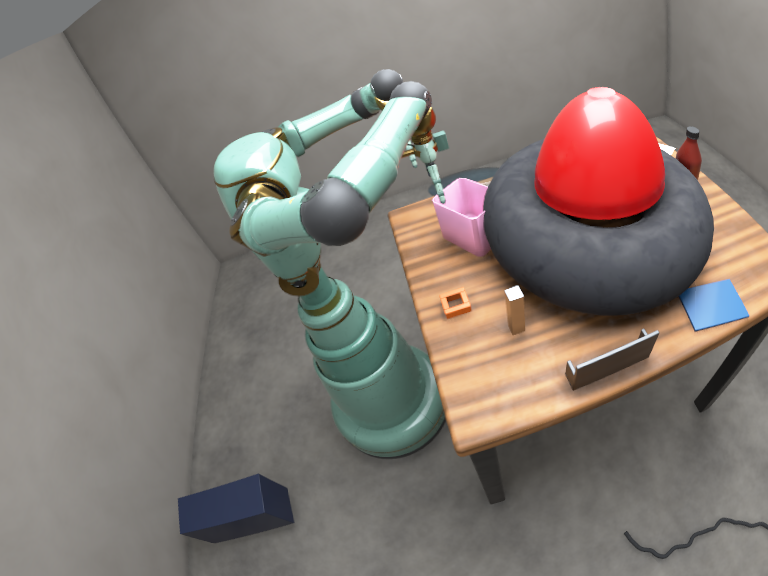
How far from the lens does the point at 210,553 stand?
137.6 cm

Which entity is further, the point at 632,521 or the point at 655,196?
the point at 632,521

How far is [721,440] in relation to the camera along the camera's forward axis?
1.04 m

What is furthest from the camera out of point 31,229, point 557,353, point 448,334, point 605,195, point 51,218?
point 51,218

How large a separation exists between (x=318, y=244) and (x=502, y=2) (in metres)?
1.94

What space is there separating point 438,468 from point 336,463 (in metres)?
0.43

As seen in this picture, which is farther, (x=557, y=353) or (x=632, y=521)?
(x=632, y=521)

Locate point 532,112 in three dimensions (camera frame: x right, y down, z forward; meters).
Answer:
(0.985, -1.164, 2.330)

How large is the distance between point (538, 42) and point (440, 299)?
2.03 meters

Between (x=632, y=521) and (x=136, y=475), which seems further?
(x=136, y=475)

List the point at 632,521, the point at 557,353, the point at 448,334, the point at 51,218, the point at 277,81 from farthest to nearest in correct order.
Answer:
the point at 277,81, the point at 51,218, the point at 632,521, the point at 448,334, the point at 557,353

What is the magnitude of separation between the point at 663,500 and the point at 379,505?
1068 mm

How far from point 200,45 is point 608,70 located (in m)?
2.58

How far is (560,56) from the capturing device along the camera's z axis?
6.736 feet

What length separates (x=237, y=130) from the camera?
2.13m

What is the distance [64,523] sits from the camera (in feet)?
2.89

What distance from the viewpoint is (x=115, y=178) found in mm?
1795

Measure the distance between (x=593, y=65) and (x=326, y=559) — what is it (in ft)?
10.23

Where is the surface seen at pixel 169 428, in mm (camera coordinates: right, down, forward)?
(-1057, 692, 1674)

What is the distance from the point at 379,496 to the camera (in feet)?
4.57

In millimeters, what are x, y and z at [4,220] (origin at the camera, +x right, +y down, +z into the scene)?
(-1462, -260, 1013)

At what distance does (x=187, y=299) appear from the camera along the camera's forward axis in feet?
7.32

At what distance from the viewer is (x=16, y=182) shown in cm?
109.2
